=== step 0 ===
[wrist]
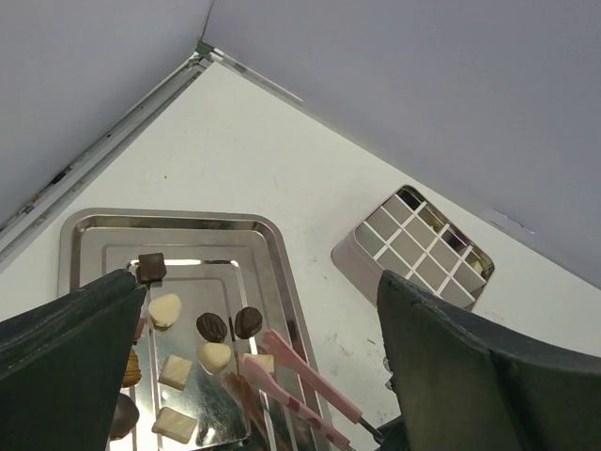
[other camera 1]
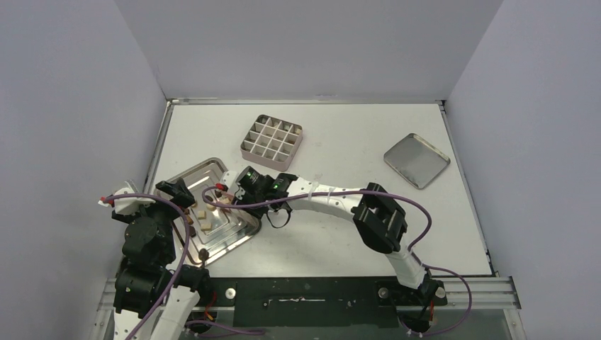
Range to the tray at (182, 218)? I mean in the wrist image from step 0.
Approx. 48.0cm.

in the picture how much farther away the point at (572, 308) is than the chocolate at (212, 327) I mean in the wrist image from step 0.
Approx. 31.5cm.

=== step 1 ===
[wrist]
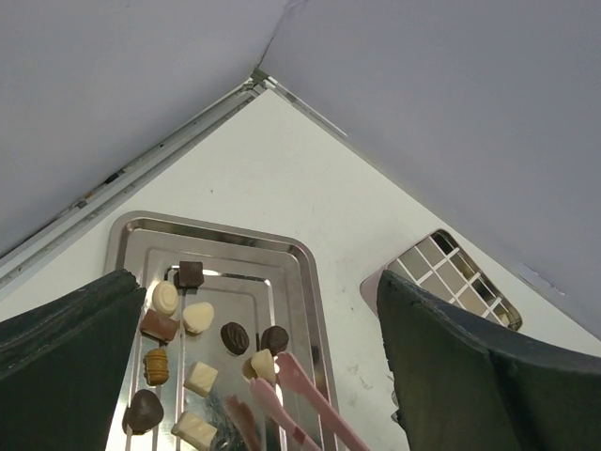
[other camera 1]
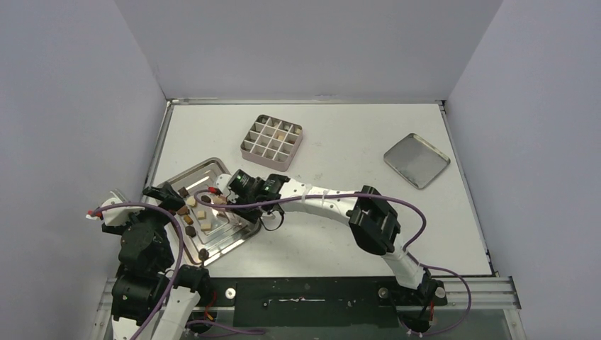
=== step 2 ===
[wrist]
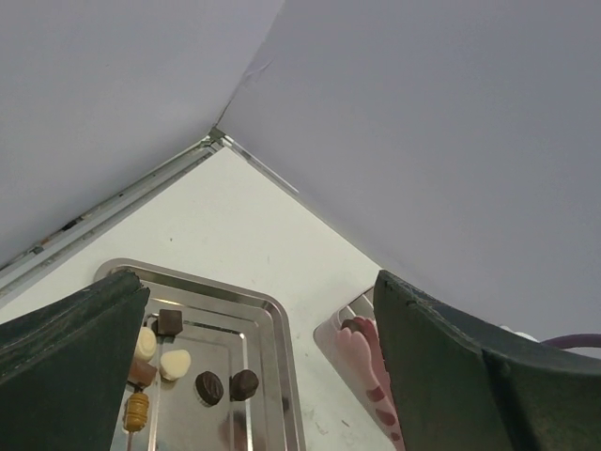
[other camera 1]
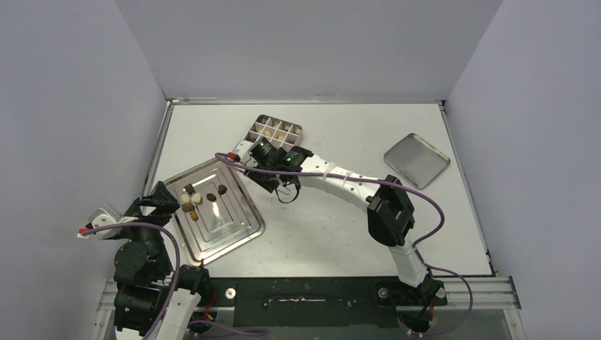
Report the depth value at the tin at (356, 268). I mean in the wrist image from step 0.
Approx. 53.6cm.

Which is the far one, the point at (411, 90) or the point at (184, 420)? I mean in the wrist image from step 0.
The point at (411, 90).

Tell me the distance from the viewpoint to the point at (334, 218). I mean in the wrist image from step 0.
Approx. 60.9cm.

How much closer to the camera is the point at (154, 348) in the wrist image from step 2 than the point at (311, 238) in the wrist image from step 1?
15.8cm.

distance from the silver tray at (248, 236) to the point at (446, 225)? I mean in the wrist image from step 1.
Approx. 41.5cm.

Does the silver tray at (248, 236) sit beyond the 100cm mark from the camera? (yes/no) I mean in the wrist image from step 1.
No.

